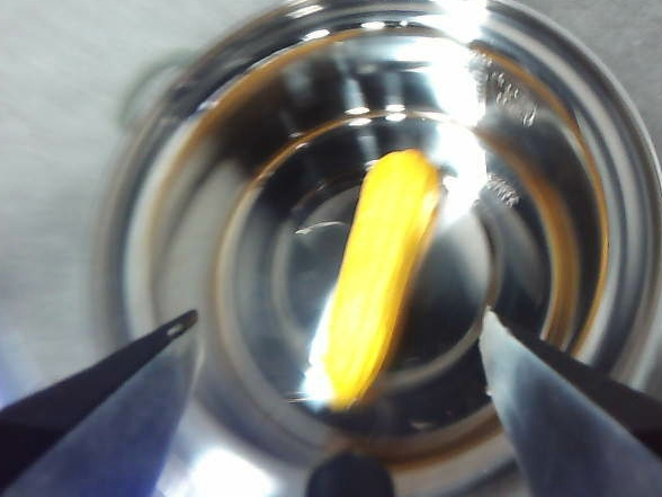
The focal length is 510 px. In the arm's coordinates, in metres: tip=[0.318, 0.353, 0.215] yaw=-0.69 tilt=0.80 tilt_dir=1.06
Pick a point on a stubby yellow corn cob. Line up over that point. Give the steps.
Stubby yellow corn cob: pixel (381, 272)
Where the gripper would land: (383, 377)
Offset right in the image ≈ 0.002 m
Offset up in the image ≈ 0.047 m
Image right, in the arm's axes = (cos(yaw), sin(yaw)) = (cos(-0.69), sin(-0.69)) = (0.771, -0.637)
Image up, in the arm's axes = (-sin(yaw), cos(yaw)) = (0.637, 0.771)
Move = offset right · image right + offset up · image up = 0.002 · (0.771, -0.637) + 0.047 · (0.637, 0.771) = (0.031, 0.035) m
New position = tip + move = (0.318, 0.353) + (0.031, 0.035) = (0.349, 0.388) m
Length of the move = √(0.031² + 0.035²) = 0.047 m
Lined up already (within 0.02 m)? 0.047 ≥ 0.02, so no
